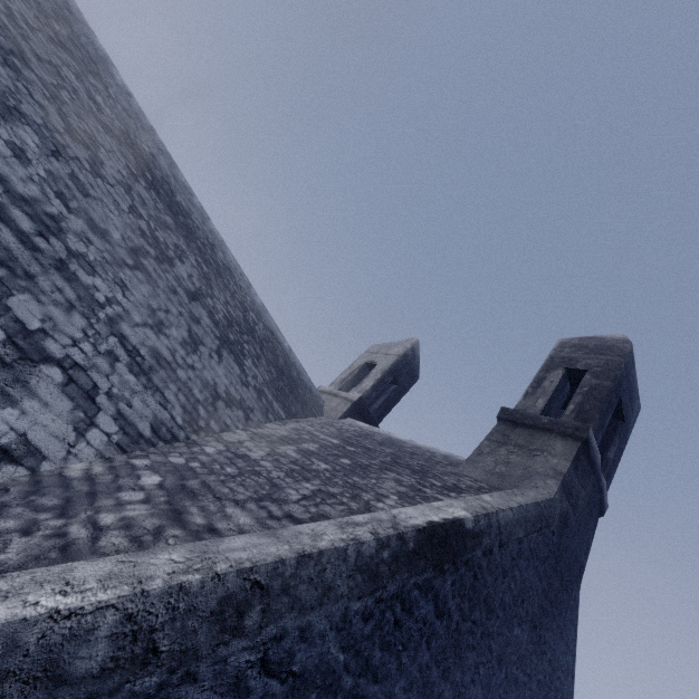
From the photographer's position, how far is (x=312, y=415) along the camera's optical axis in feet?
28.9

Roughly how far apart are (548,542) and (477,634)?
63.6 inches

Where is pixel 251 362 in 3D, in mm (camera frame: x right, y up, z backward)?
(-1914, -248, -6986)

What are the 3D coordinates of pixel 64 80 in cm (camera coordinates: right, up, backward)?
(-420, 395, -525)

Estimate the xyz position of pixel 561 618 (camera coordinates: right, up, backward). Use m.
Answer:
(2.81, -3.57, -4.76)

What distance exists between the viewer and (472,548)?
3.08 metres

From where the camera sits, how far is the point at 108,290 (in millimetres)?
4321

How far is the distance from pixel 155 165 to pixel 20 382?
5403 mm

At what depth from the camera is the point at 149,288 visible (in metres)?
5.02

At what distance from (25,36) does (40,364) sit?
4.97 meters

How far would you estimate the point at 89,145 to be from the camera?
5147 millimetres

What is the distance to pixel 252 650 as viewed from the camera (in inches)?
68.2

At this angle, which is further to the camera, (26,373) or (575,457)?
(575,457)

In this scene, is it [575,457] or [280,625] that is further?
[575,457]

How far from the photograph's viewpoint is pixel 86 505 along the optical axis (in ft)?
8.20

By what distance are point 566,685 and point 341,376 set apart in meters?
8.09

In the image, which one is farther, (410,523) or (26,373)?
(26,373)

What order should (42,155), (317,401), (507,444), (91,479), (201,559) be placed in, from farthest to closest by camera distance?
1. (317,401)
2. (507,444)
3. (42,155)
4. (91,479)
5. (201,559)

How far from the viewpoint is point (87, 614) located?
1338 millimetres

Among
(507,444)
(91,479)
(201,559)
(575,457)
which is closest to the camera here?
(201,559)

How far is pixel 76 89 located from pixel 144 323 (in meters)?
3.99

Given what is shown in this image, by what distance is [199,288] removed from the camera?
20.7ft

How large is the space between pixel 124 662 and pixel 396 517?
1.85m
